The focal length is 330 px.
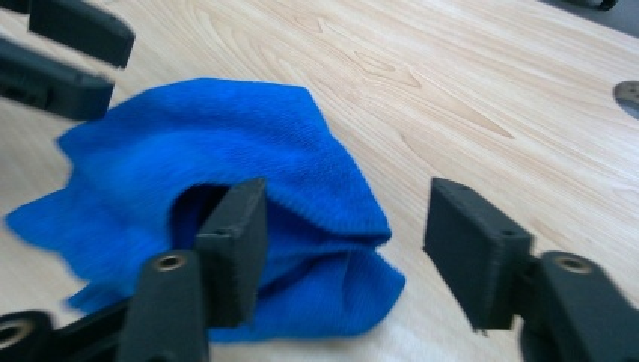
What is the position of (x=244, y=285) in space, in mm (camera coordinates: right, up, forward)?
(-16, -23, 71)

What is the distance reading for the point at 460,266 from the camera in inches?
3.27

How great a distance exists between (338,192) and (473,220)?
0.07 m

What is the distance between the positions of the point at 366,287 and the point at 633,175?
0.624ft

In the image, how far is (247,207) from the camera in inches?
3.05

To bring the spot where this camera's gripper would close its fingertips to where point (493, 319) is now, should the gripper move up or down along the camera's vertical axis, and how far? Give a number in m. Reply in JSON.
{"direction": "down", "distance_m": 0.025}

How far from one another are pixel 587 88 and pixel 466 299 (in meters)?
0.26

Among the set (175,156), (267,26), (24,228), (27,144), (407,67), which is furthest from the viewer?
(267,26)

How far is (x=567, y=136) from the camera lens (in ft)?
0.72

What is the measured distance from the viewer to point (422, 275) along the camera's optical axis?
6.49 inches

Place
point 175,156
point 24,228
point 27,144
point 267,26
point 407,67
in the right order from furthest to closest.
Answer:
point 267,26, point 407,67, point 27,144, point 24,228, point 175,156

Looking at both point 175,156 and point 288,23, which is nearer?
point 175,156

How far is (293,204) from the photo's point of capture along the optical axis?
0.13 metres

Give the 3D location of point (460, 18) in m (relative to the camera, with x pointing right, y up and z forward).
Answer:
(0.129, 0.147, 0.296)

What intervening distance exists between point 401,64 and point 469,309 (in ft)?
0.71

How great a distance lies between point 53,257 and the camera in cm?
16.4

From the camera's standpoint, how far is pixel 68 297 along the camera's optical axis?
0.15m

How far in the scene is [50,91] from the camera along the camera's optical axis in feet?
0.41

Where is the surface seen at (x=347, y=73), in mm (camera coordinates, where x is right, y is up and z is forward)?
(22, 82, 249)

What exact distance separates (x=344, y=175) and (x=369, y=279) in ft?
0.16

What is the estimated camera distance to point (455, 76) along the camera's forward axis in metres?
0.25

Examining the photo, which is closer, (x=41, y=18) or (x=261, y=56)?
(x=41, y=18)

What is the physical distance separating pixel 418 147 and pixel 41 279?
217 mm

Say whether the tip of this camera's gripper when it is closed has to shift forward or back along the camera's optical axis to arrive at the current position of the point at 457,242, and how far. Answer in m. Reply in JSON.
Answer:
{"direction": "back", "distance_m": 0.029}

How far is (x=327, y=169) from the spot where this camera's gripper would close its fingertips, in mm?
30

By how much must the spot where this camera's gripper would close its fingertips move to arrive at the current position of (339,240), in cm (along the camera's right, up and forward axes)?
(0.0, -1.8, 2.4)

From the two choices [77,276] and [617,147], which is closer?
[77,276]
